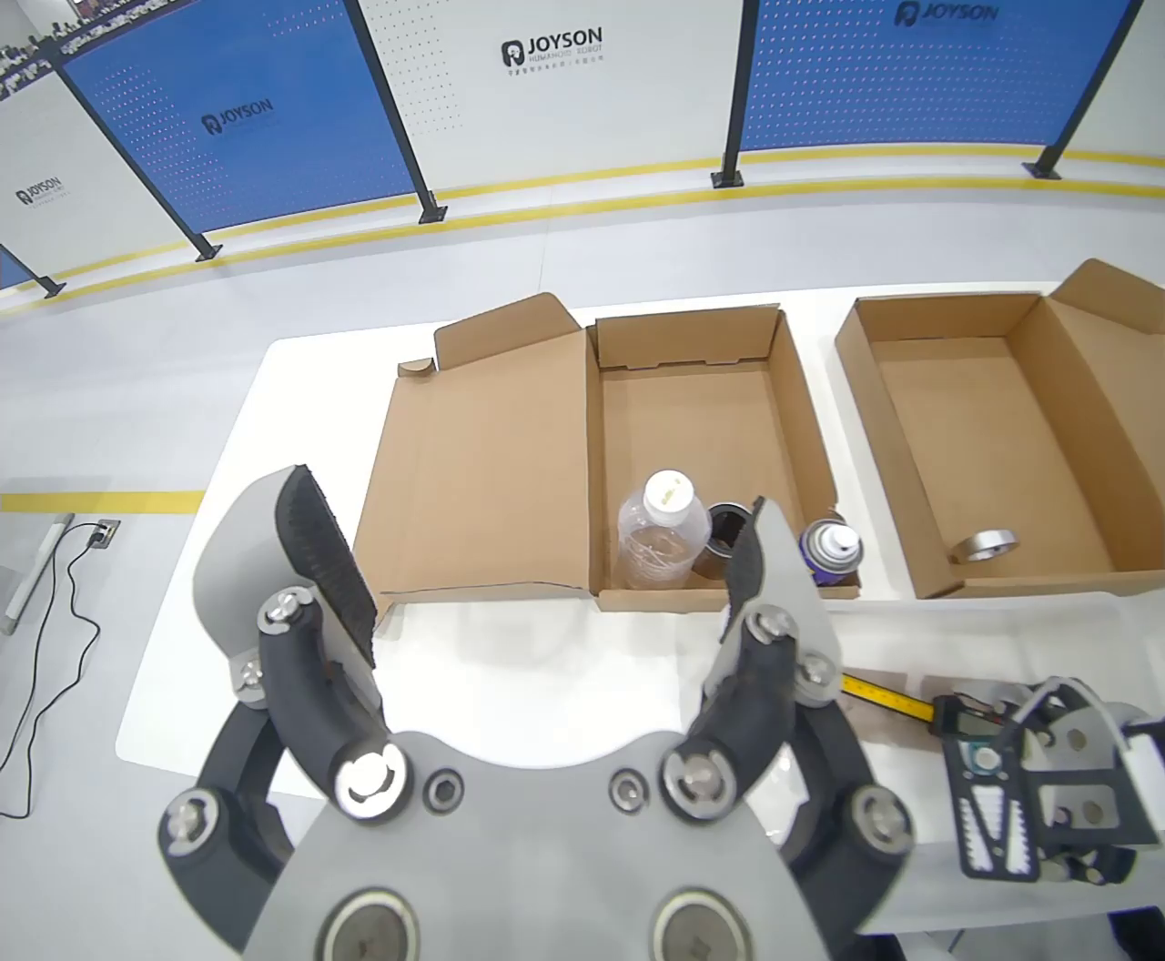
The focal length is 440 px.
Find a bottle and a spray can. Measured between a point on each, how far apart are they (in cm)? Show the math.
Bottle: at (665, 525), depth ≈ 28.1 cm
Spray can: at (831, 545), depth ≈ 31.5 cm
Gap across the image ≈ 13.4 cm
Depth gap = 31.5 − 28.1 = 3.4 cm
Total distance = √(gap across the image² + depth gap²) = √(13.4² + 3.4²) = 13.8 cm
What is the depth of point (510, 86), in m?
1.780
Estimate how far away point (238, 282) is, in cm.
225.0
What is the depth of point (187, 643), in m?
0.479
